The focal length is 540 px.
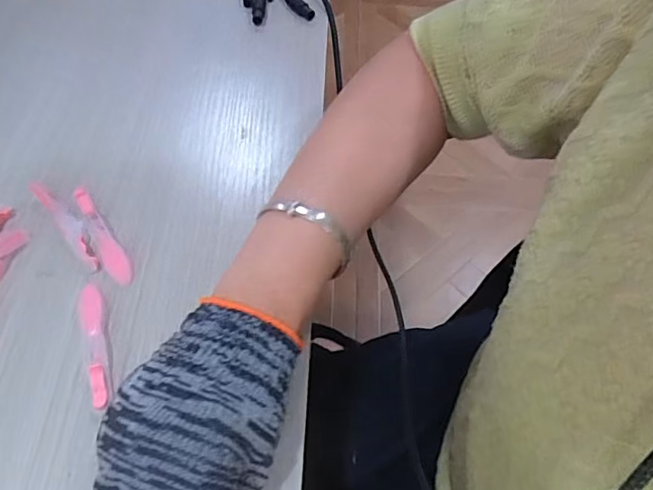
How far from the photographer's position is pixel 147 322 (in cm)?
31.4

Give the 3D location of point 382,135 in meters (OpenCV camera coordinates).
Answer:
(0.032, -0.063, 0.308)

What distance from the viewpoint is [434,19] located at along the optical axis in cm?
32.2

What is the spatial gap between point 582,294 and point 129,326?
240 millimetres

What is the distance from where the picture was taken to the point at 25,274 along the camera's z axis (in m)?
0.326

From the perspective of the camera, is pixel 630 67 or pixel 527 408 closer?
pixel 630 67

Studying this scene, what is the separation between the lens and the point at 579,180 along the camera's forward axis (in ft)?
0.764

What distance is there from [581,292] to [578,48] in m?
0.111

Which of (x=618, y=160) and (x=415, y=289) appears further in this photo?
(x=415, y=289)

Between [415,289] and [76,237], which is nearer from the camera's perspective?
[76,237]

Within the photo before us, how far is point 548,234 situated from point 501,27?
107 mm

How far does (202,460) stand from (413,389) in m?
0.247

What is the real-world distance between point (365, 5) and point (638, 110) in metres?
1.585

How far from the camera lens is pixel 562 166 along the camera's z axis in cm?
24.5

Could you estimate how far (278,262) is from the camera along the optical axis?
10.85 inches

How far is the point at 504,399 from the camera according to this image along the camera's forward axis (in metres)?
0.250

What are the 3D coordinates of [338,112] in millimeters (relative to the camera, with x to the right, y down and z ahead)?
(7, -79, 322)

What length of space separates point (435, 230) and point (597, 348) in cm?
100.3

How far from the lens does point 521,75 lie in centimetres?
26.7

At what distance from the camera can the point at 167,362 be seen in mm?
247

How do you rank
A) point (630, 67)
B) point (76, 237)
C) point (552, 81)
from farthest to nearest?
point (76, 237) > point (552, 81) > point (630, 67)

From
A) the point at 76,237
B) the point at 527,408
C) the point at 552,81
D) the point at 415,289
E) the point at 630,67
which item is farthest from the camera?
the point at 415,289

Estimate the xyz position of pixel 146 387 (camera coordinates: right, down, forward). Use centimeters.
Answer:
(-7.9, 6.3, 23.6)
